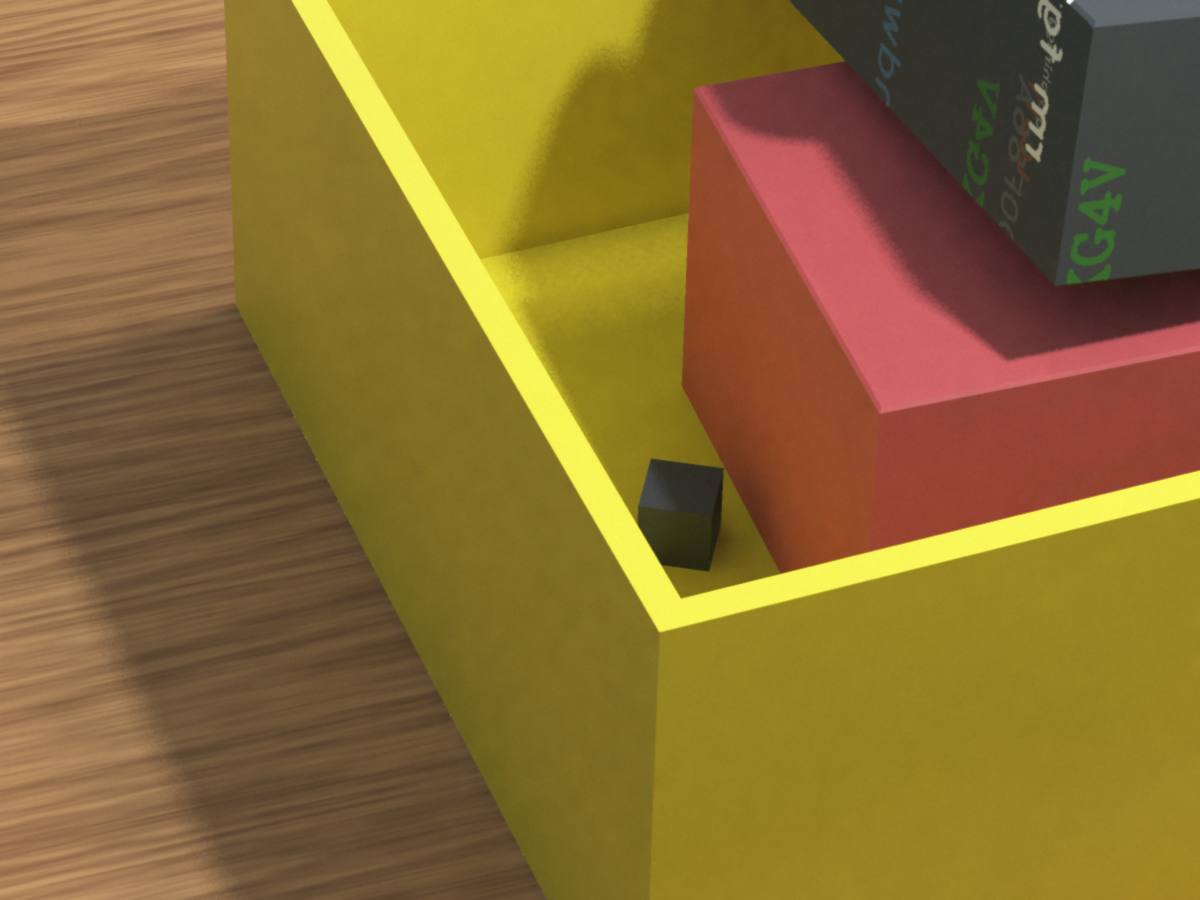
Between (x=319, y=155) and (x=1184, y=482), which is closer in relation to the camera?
(x=1184, y=482)

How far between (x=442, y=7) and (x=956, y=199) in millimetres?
139

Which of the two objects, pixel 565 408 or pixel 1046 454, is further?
pixel 1046 454

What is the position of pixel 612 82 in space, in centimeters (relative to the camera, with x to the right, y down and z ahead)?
(0.3, -8.6, 111.1)

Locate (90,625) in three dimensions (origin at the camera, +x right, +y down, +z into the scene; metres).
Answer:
(-0.111, 0.038, 1.035)

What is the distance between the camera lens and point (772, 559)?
1.050 metres

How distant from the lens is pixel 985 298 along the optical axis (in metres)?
0.984

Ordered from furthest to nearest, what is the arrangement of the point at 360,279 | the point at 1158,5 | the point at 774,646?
the point at 360,279
the point at 1158,5
the point at 774,646

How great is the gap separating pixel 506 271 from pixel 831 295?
15.9 cm

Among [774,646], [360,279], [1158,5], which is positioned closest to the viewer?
[774,646]

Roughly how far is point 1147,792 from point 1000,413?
85 mm

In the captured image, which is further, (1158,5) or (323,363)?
(323,363)

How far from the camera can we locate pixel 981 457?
97.4 cm

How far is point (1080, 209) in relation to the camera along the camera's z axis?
3.096 ft

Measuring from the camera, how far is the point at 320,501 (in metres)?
1.068

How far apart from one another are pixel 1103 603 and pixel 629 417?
211 mm

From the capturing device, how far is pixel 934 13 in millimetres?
987

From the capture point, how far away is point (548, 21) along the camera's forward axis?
1093 mm

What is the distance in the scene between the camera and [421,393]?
97.8cm

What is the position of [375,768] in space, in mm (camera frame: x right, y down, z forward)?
(-47, 67, 1003)

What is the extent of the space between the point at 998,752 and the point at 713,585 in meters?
0.142

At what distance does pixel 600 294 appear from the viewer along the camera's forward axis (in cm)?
112.1

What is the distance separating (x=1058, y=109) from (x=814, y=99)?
0.106 m
